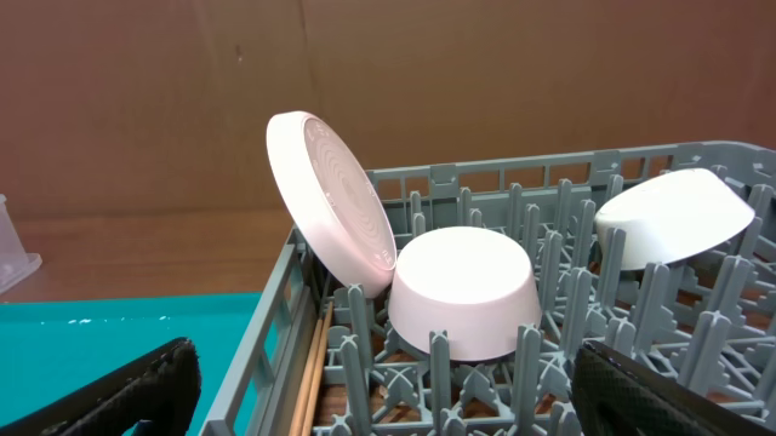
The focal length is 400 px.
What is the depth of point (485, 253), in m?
0.295
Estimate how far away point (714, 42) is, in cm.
51.4
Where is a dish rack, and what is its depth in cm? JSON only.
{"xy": [680, 314], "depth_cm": 33.6}
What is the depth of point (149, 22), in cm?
55.4
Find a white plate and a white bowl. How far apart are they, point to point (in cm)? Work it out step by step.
White plate: pixel (327, 189), depth: about 29.8 cm
White bowl: pixel (680, 212), depth: about 30.1 cm
Difference in the image plane: about 27.2 cm
Depth difference = 30.1 - 29.8 = 0.3 cm
Distance = sqrt(difference in the image plane^2 + depth difference^2) = sqrt(27.2^2 + 0.3^2) = 27.2 cm
